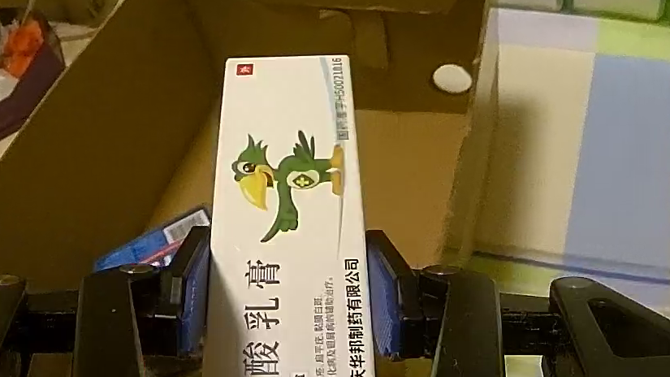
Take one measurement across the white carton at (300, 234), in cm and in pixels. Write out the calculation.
Real span ≈ 3.4 cm
Edge pixels: (211, 234), (363, 234)
Apparent span = 363 − 211 = 152 px
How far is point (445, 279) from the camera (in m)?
0.096
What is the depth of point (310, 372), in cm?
11.4
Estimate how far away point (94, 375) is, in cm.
6.6
